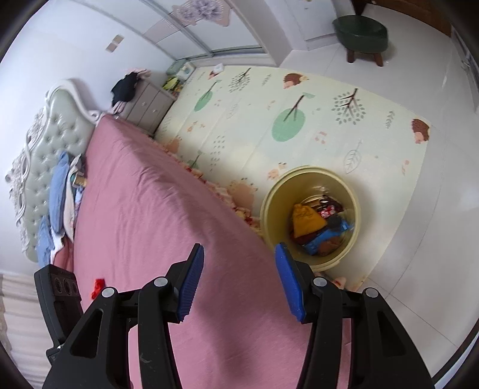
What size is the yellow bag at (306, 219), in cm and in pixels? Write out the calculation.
True size ≈ 11.5 cm
Opposite edges: (292, 221), (324, 218)
Size in pixels = √((324 − 292)² + (221 − 218)²) = 32 px
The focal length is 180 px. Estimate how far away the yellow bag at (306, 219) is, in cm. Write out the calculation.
Distance from the camera = focal length × true size ÷ size in pixels = 180 × 11.5 ÷ 32 = 64.7 cm
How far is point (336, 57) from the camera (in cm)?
73.5
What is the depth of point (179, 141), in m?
1.241
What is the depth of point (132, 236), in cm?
43.8
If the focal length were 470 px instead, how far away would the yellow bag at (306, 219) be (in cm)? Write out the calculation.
Distance from the camera = focal length × true size ÷ size in pixels = 470 × 11.5 ÷ 32 = 168.9 cm
